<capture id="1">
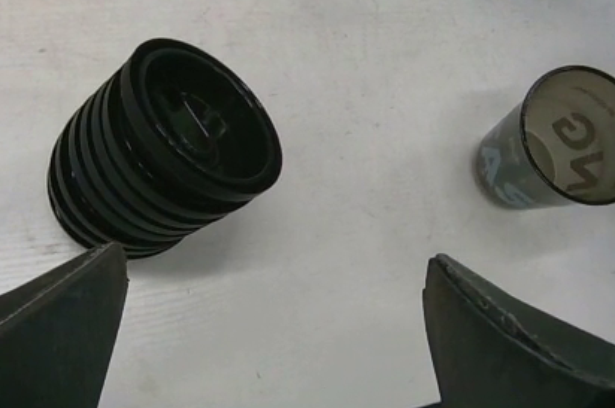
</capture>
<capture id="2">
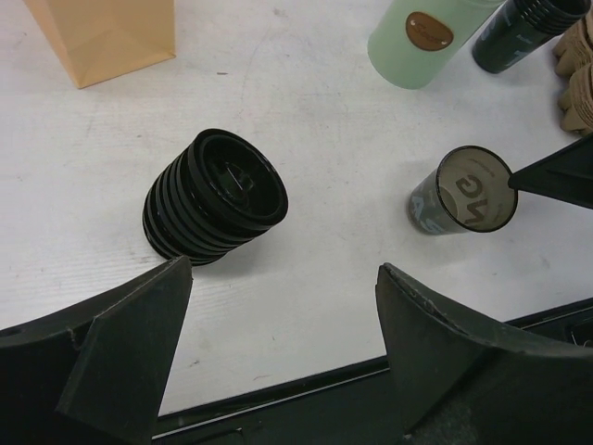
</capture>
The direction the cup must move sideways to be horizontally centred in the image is left.
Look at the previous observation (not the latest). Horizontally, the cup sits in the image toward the right.
